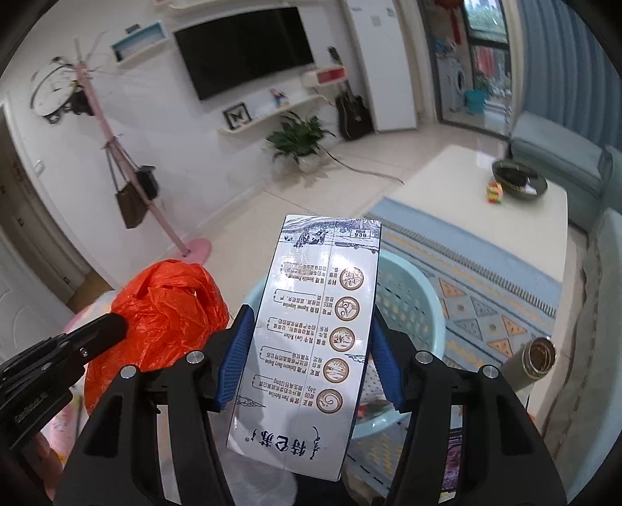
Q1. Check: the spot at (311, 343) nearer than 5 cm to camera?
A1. No.

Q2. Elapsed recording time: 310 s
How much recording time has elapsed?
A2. 310 seconds

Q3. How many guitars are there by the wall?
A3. Just one

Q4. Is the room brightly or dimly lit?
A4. Fairly brightly lit

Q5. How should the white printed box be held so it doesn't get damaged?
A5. Grip it gently by its two long sides so the cardboard isn't crushed.

